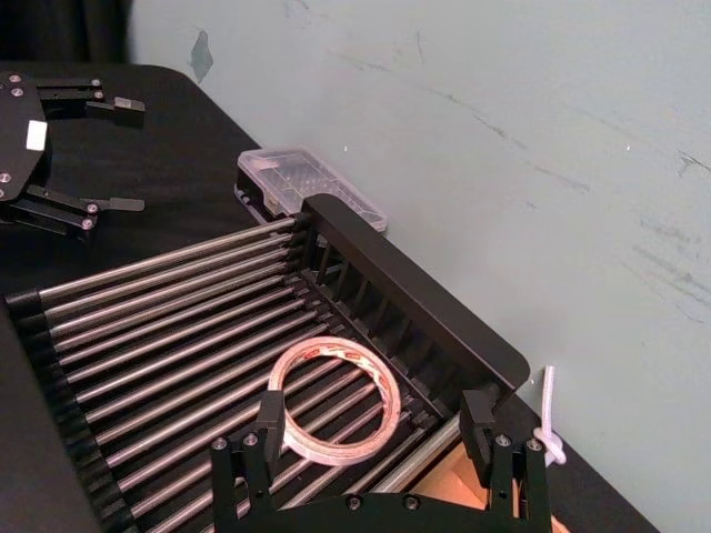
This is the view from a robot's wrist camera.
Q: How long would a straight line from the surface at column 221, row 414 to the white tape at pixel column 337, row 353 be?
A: 0.092 m
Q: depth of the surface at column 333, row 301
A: 0.368 m
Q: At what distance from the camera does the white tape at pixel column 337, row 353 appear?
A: 0.331 m
